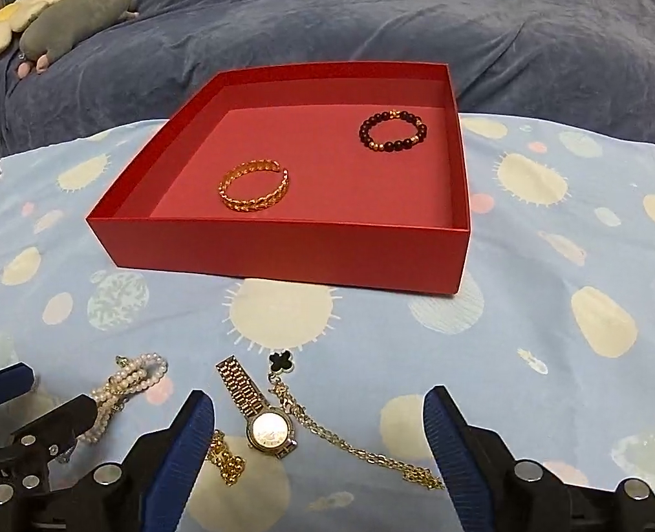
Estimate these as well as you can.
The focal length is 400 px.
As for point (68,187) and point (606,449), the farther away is point (68,187).
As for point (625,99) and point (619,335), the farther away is point (625,99).
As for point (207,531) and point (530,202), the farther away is point (530,202).
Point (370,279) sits 22.3 cm from the camera.
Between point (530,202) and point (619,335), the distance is 12.2 cm.
